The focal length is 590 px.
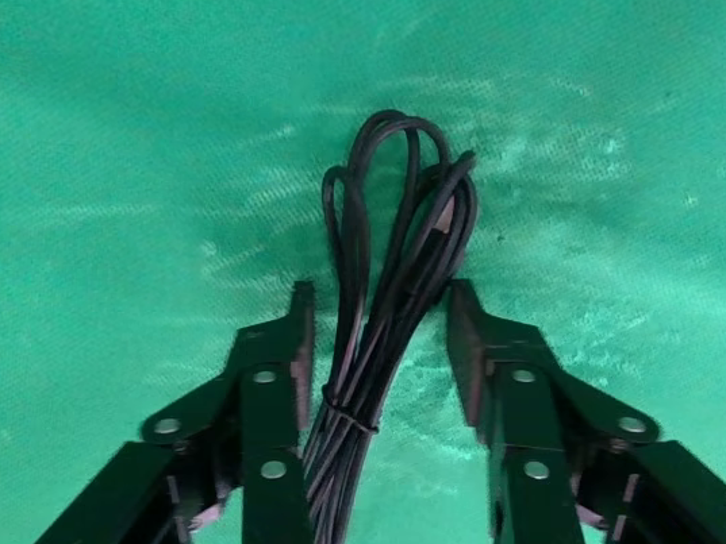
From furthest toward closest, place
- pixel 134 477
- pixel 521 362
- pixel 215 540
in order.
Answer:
pixel 215 540 > pixel 521 362 > pixel 134 477

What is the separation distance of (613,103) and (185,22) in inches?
4.53

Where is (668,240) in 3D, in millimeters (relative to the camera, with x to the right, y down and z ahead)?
(91, -9, 177)

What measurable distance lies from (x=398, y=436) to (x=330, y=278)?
0.057m

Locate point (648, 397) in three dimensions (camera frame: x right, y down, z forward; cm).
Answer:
(9.2, 4.1, 19.1)

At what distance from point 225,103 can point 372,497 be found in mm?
130

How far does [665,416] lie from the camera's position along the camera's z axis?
0.194 m

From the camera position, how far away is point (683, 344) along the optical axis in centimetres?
18.8

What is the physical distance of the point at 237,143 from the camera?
0.515 feet

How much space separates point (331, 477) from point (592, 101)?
0.133m

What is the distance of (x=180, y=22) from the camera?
0.148 metres

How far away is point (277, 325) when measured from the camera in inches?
5.73

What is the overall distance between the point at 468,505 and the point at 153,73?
163 mm

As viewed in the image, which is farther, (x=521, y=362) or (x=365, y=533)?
(x=365, y=533)

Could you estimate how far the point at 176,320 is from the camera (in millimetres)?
168

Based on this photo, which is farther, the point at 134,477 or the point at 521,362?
the point at 521,362

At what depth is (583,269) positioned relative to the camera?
0.581ft

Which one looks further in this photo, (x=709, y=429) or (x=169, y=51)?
(x=709, y=429)

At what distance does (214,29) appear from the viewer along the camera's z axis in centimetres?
14.9

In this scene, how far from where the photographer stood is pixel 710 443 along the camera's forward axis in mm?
199

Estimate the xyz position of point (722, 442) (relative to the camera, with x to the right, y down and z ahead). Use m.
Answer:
(0.122, 0.058, 0.200)

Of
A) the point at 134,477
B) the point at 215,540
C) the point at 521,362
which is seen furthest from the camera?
the point at 215,540
